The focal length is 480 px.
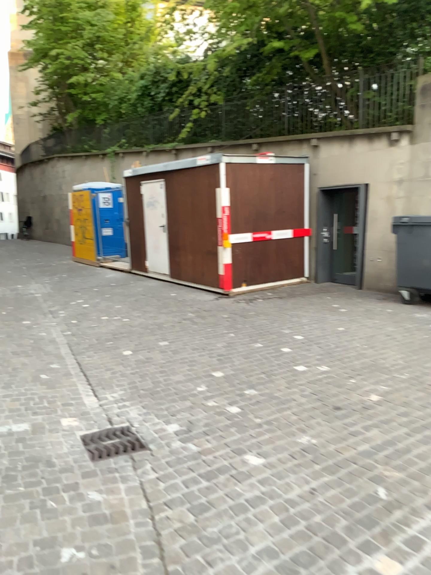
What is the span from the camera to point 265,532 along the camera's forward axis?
2.29 m

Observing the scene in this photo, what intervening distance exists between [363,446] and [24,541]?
2.02 metres

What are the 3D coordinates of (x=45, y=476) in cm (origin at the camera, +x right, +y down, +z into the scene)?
(-101, 112, 280)

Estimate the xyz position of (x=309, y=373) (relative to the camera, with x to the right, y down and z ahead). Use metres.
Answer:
(0.88, 0.82, 4.48)

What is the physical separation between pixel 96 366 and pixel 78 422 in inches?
50.3

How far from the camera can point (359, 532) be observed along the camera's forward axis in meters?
2.25

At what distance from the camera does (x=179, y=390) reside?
4199mm

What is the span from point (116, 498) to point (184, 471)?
45 centimetres

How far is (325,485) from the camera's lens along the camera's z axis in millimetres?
2643

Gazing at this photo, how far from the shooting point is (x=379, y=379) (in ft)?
13.9

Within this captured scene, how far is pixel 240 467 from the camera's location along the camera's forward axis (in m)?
2.88

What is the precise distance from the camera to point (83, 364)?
4914mm

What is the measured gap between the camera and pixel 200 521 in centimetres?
238

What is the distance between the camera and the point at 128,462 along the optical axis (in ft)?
9.81

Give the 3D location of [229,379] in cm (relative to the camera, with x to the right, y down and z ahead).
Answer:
(12, 86, 440)

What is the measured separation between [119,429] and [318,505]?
5.33 feet
